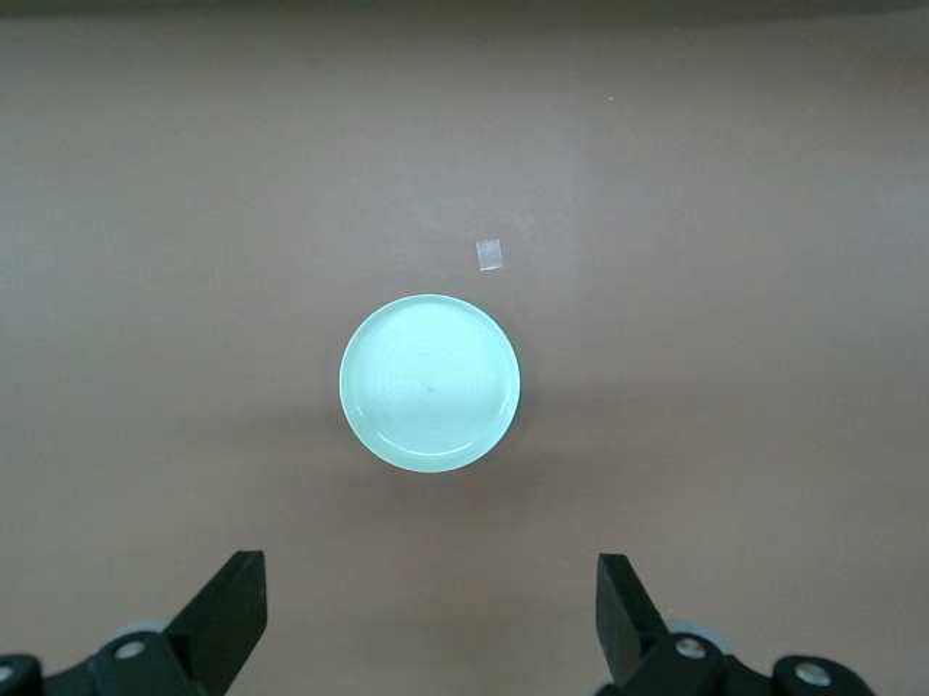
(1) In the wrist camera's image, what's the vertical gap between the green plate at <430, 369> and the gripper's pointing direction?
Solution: 0.4 inches up.
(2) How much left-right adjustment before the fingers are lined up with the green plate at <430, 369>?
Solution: 1.2 inches left.
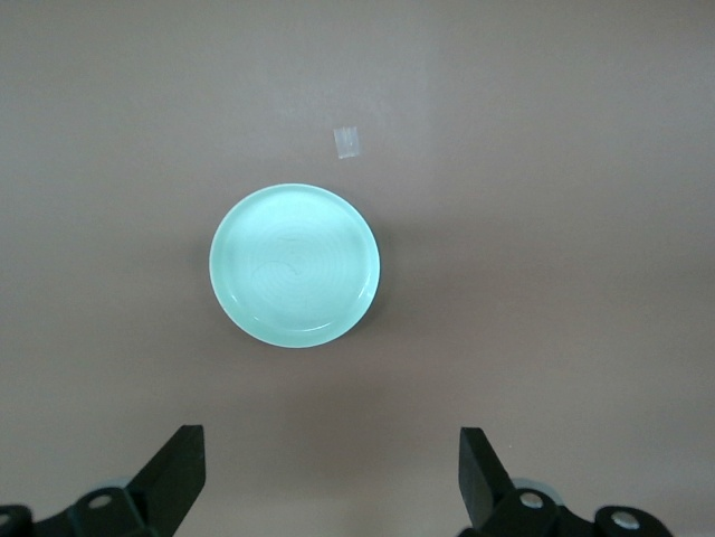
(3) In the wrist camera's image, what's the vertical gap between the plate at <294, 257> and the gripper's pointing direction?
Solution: 2.0 inches up.
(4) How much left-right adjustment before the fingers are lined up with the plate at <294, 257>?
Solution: 2.6 inches left.
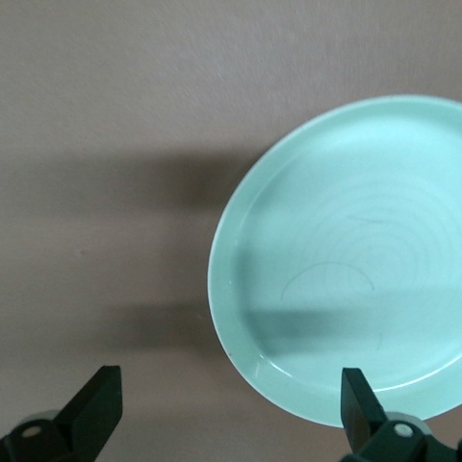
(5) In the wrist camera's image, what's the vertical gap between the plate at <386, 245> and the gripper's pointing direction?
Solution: 2.1 inches up.
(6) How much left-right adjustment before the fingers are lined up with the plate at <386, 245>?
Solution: 3.2 inches right.
